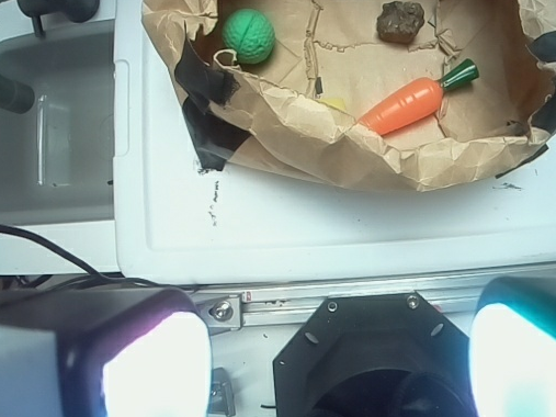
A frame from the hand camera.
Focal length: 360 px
grip width for the rock at (x=401, y=21): 4 centimeters
the white lid at (x=358, y=222) distance from lens: 30 centimeters
direct distance the white lid at (x=358, y=222)–the rock at (x=401, y=21): 17 centimeters
